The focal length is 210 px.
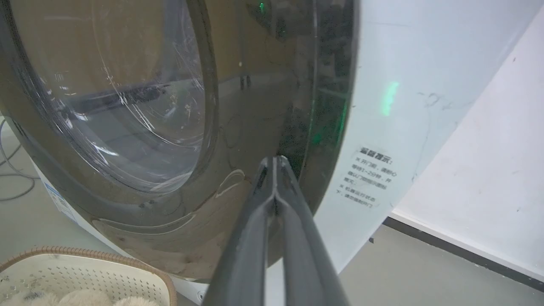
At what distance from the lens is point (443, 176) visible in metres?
0.621

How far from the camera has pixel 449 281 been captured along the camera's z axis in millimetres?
643

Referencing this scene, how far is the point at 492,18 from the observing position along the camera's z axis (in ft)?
0.300

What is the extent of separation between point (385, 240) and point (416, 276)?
5.33 inches

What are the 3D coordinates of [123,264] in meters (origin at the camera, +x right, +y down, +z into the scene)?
(-0.250, 0.194, 0.343)

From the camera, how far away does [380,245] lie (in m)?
0.713

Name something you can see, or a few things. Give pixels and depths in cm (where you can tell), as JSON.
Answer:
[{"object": "white wall", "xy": [488, 170], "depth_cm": 57.1}, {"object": "washing machine door", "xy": [237, 127]}]

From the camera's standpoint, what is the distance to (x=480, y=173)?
22.95 inches

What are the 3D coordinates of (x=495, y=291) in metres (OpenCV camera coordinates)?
(0.760, 0.478, 0.639)

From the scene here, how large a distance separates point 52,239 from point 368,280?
85.1cm

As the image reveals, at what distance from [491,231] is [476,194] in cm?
17.5

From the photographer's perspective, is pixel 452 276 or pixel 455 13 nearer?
pixel 455 13

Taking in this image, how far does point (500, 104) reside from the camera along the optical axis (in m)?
0.493

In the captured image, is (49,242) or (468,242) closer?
(49,242)

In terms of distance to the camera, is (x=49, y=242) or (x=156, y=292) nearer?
(x=156, y=292)

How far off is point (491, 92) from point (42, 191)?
125.9 cm

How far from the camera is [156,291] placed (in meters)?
0.342

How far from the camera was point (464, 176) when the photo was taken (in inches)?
23.68
